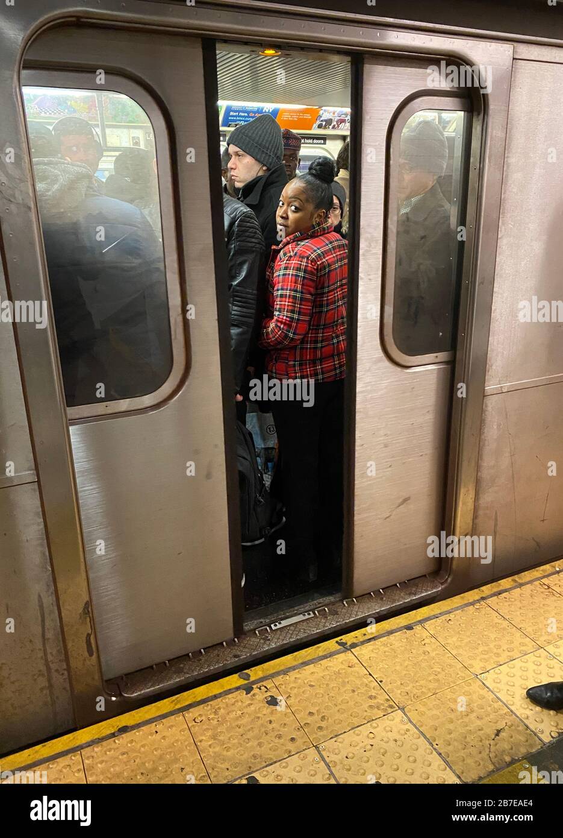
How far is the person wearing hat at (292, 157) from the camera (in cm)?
382.6
